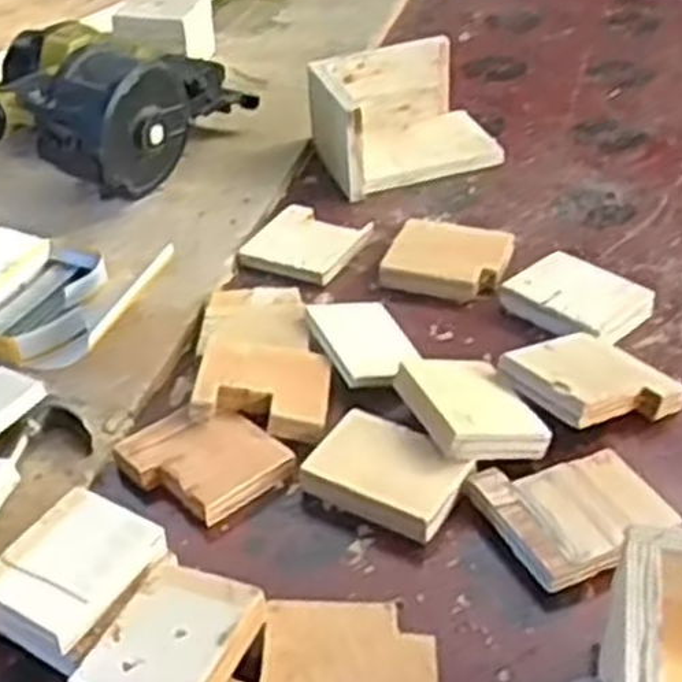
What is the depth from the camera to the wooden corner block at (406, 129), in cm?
101.4
